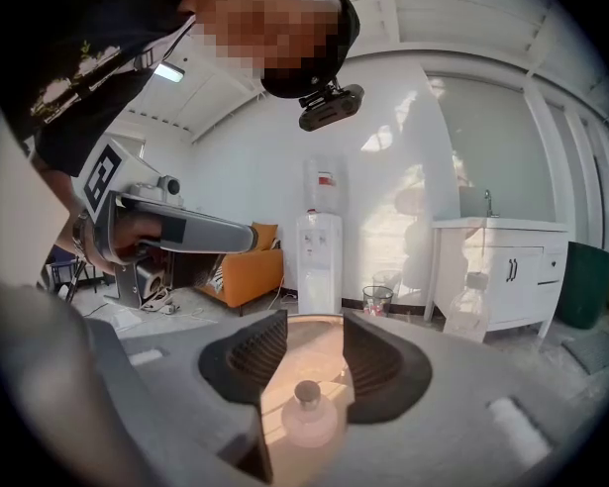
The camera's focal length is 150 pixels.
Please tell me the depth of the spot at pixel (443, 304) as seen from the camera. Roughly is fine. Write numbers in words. thirty inches
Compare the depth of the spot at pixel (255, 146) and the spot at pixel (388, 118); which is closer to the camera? the spot at pixel (388, 118)
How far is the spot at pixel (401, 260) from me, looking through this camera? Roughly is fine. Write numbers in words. forty-four inches
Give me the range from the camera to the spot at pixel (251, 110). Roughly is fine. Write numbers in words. sixty-nine inches
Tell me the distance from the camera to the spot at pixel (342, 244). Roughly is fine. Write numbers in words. fifty-one inches
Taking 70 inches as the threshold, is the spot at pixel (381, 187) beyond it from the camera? no
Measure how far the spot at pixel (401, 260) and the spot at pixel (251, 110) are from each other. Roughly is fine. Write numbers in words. one hundred twelve inches
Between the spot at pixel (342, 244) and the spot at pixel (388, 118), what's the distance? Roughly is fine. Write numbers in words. fifty-one inches
